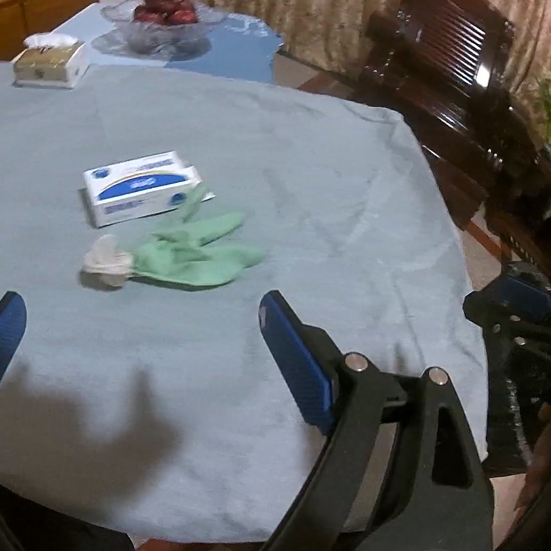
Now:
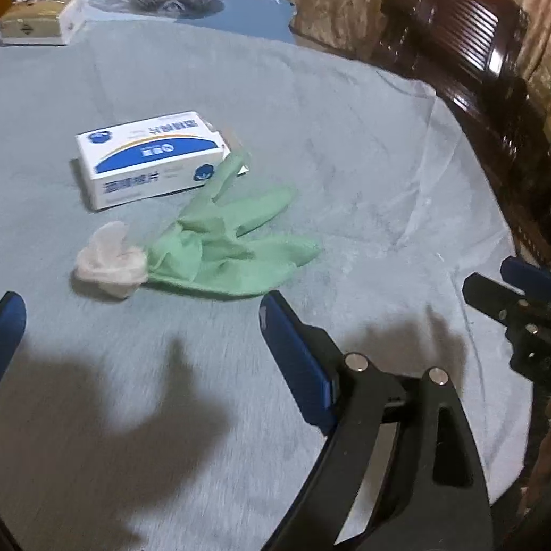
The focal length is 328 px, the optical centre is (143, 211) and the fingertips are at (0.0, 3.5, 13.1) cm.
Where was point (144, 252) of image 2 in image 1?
[131, 255]
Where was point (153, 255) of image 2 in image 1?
[137, 257]
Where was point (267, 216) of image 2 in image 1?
[225, 230]
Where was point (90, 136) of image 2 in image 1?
[94, 172]
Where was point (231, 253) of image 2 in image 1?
[194, 257]
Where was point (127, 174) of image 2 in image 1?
[120, 200]
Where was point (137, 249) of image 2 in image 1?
[126, 253]
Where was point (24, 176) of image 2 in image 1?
[43, 202]
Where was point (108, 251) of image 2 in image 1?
[105, 254]
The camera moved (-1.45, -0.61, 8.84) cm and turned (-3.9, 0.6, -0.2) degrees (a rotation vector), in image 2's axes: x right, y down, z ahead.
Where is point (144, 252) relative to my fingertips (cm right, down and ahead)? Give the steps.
In image 1: (131, 255)
Lens distortion: small
Without the rotation = (131, 255) rotated by (3.9, -0.6, 0.2) degrees = (128, 232)
Disparity in y = 232 - 252 = -20 px
Pixels from centre = 232 - 211 = 21 px
Depth = (focal length * move down - pixels from centre * move ahead) / disparity = (328 * (-0.61) - 21 * 8.84) / (-20) = (-200.08 - 185.64) / (-20) = -385.72 / (-20) = 19.3 cm
Right of the camera = (x - centre x) * depth / focal length = (144 - 143) * 19.3 / 328 = 0.1 cm
Down from the camera = (y - centre y) * depth / focal length = (252 - 211) * 19.3 / 328 = 2.4 cm
From the fingertips = (right, down, depth) - fingertips = (0.1, 2.4, 19.3) - (0.0, 3.5, 13.1) = (0.1, -1.1, 6.2) cm
Would closing now pinch that exact spot? no
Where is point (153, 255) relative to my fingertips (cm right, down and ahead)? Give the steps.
In image 1: (137, 257)
Lens distortion: too large to triangulate
Depth by eye: about 19.5 cm
Right of the camera = (x - centre x) * depth / focal length = (153 - 143) * 19.5 / 328 = 0.6 cm
Down from the camera = (y - centre y) * depth / focal length = (255 - 211) * 19.5 / 328 = 2.6 cm
From the fingertips = (right, down, depth) - fingertips = (0.6, 2.6, 19.5) - (0.0, 3.5, 13.1) = (0.6, -0.9, 6.4) cm
Would closing now pinch that exact spot? no
